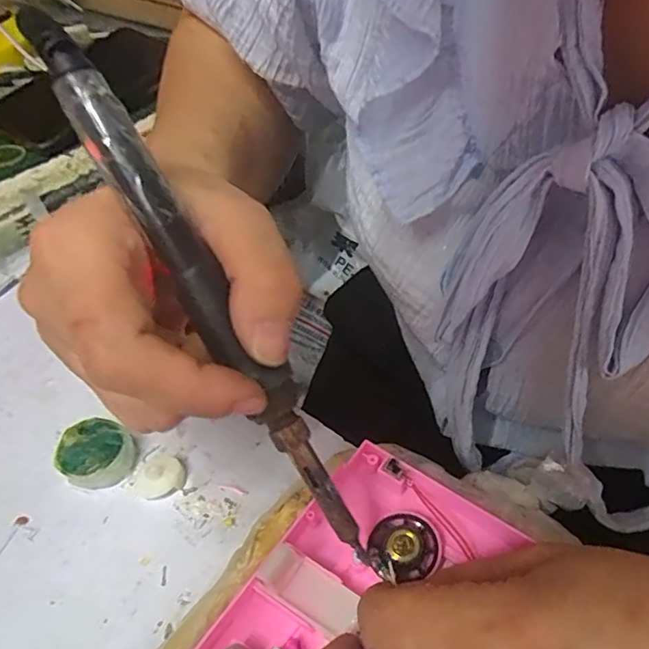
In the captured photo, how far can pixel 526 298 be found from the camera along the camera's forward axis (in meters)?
0.218

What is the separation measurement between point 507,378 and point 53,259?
185 mm

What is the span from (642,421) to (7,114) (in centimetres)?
56.6

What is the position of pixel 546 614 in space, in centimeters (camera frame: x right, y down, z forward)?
(5.6, 7.3, 12.2)

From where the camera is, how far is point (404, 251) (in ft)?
0.835

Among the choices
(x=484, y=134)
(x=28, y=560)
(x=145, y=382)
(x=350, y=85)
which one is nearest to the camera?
(x=145, y=382)

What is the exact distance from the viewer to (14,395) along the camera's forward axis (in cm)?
33.0

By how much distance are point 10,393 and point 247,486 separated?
0.495 feet

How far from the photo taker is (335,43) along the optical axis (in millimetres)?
243

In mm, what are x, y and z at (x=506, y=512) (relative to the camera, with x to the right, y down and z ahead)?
(77, 80, 210)

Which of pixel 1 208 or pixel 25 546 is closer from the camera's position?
pixel 25 546

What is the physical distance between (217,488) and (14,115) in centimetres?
43.5

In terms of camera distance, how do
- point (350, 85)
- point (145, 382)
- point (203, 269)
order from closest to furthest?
point (145, 382), point (203, 269), point (350, 85)

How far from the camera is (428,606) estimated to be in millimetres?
139

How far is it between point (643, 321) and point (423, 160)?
105mm

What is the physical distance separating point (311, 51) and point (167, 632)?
0.266 m

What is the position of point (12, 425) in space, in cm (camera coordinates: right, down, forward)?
(-16.2, 5.7, 31.7)

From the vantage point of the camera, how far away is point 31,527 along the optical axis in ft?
0.886

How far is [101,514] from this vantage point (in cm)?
27.2

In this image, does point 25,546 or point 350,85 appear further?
point 25,546

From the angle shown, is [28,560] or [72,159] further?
[72,159]

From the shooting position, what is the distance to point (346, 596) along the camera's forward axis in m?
0.195

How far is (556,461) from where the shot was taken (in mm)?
217
